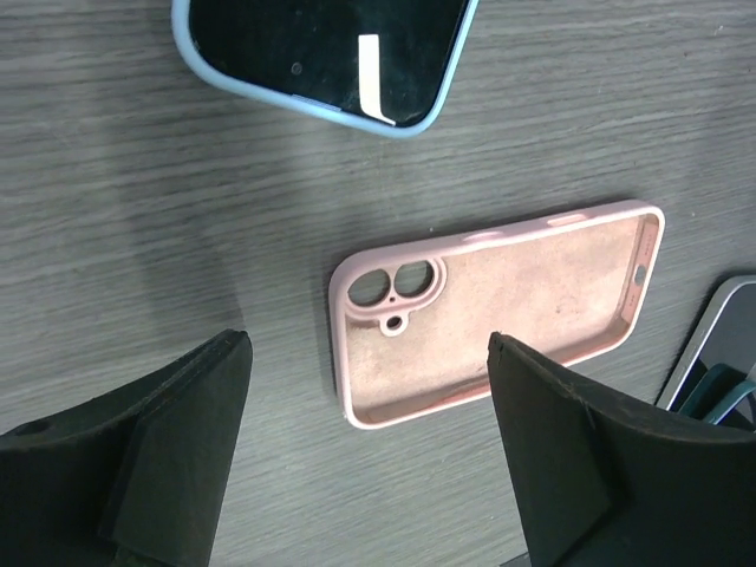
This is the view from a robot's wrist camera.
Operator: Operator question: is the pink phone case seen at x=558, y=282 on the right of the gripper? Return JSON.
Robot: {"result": true}
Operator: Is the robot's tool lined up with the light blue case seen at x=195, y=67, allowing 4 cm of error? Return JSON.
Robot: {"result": false}
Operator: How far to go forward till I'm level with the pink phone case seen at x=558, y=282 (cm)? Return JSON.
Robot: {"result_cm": 5.0}
